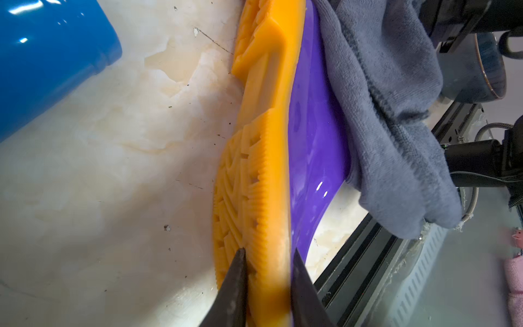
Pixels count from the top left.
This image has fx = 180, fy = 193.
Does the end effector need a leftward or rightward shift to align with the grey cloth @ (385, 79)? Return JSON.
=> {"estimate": "right"}
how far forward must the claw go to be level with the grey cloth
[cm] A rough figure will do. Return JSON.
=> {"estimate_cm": 12}
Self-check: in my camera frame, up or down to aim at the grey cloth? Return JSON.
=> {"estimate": "up"}
